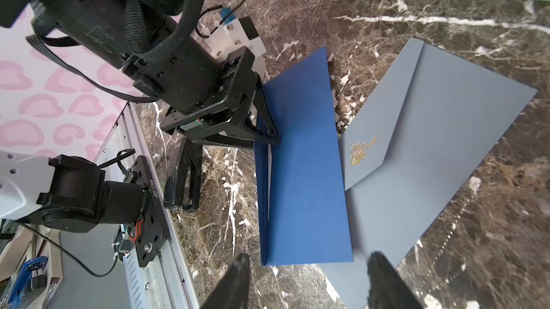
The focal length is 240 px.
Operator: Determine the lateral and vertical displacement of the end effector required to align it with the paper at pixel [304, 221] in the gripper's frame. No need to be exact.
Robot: The alignment correction needed for the paper at pixel [304, 221] in the gripper frame is 1 cm left and 10 cm down.
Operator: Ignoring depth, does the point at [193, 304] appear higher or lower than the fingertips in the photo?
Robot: The point at [193, 304] is lower in the photo.
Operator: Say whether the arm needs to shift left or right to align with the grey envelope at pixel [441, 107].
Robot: The grey envelope at pixel [441, 107] is positioned to the gripper's right.
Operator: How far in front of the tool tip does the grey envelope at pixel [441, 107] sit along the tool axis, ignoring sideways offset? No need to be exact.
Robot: For the fingertips to be even with the grey envelope at pixel [441, 107], the arm must advance 13 cm.
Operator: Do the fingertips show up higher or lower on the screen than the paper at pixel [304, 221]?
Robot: In the 2D image, the fingertips appear lower than the paper at pixel [304, 221].
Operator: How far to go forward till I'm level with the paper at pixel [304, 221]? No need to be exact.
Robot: Projected onto the approach axis, the distance from the fingertips to the paper at pixel [304, 221] comes to 12 cm.
